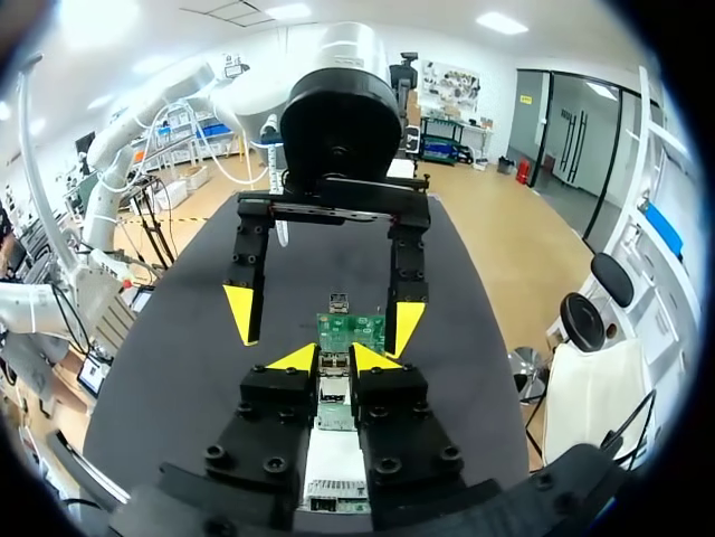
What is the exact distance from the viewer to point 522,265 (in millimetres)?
1530

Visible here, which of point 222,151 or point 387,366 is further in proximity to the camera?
point 222,151

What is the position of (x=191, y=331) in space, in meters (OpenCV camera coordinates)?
(-0.254, 0.119, 0.325)

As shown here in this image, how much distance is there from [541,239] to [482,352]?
2.415 m

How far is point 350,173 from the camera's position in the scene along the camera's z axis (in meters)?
0.145

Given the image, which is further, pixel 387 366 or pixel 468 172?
pixel 468 172

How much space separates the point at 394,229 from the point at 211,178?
3738 mm

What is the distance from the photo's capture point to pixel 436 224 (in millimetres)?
568

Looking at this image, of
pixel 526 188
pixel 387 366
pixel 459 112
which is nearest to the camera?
pixel 387 366

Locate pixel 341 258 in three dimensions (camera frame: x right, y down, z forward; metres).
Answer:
(-0.003, -0.004, 0.467)

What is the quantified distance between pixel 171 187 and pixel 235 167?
3.746ft

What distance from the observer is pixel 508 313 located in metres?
1.206

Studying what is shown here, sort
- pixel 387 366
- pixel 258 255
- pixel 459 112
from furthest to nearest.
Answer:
1. pixel 459 112
2. pixel 258 255
3. pixel 387 366

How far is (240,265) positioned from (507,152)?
17.027ft

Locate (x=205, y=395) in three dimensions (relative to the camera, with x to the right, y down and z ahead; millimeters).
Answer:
(-190, 185, 246)

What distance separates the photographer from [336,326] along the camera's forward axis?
7.70 inches

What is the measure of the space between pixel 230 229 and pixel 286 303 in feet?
0.975

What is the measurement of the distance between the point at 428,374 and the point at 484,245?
1810mm

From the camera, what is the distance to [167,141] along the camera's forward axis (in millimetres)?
2422

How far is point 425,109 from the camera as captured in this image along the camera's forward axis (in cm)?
315.4

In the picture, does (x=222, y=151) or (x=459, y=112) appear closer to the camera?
(x=459, y=112)

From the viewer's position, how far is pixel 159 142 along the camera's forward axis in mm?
2308

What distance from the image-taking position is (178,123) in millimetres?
3276
